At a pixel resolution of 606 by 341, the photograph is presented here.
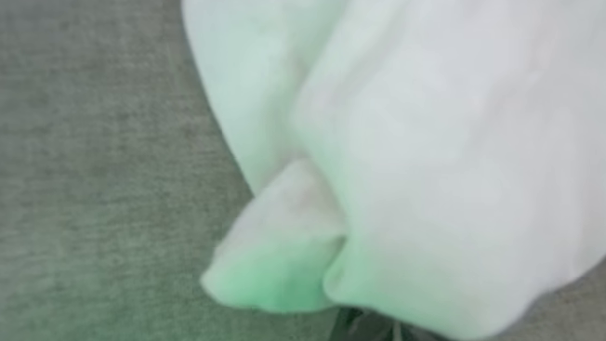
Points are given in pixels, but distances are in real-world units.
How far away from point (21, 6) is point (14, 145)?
0.091ft

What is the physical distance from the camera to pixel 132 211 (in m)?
0.096

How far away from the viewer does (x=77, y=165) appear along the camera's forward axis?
3.84 inches

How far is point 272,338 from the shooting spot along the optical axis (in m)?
0.094

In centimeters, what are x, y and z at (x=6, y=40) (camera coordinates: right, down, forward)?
(-5.6, -2.5, 10.1)

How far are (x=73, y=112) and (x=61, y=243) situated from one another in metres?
0.025

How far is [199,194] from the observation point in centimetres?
9.6

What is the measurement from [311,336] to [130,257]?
1.49 inches

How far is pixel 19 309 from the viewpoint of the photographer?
95 mm

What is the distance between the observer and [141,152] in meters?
0.097

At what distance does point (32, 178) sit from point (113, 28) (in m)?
0.033

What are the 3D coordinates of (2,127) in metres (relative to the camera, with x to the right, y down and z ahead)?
(-0.056, -0.008, 0.099)

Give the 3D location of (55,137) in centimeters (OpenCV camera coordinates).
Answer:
(-4.6, -0.6, 9.8)

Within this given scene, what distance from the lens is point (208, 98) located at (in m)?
0.098

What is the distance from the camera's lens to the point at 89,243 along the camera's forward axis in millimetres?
96

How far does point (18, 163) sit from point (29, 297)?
0.083 feet

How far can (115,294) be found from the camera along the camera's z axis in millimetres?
95
